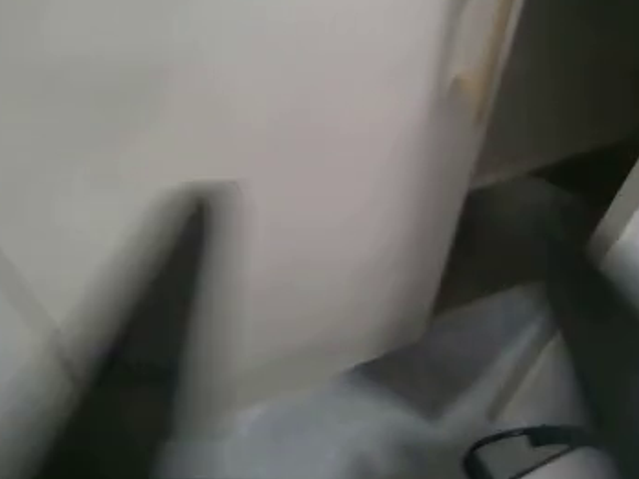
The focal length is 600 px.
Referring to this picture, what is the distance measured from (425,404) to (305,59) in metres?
0.667

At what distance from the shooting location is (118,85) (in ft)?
1.033

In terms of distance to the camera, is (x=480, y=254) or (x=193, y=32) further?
(x=480, y=254)

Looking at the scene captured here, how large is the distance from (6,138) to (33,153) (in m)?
0.019

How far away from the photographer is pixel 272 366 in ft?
2.284

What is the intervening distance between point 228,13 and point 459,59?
0.624ft

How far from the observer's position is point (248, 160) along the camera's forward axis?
412mm

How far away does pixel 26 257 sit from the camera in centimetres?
38.8

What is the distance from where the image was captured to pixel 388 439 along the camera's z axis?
0.871 metres

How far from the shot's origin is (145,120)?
1.128 ft

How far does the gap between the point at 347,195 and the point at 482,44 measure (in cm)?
15.3

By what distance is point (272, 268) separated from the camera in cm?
52.6

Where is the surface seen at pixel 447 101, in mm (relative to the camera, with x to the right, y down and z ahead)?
(98, -106, 459)

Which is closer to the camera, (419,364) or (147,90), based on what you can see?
(147,90)

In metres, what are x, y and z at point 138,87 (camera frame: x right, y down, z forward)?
(-0.097, -0.082, 0.322)

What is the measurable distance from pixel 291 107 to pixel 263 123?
21 millimetres

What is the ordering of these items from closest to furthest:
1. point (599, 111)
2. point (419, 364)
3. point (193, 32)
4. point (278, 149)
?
point (193, 32) → point (278, 149) → point (599, 111) → point (419, 364)

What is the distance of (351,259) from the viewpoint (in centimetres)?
57.5

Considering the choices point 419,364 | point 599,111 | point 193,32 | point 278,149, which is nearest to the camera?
point 193,32

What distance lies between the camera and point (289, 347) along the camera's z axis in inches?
26.40

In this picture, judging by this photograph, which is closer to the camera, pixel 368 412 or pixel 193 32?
pixel 193 32

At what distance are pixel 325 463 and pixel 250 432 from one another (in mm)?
116

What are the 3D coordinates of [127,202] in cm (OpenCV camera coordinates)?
(-12.5, -2.4, 39.1)
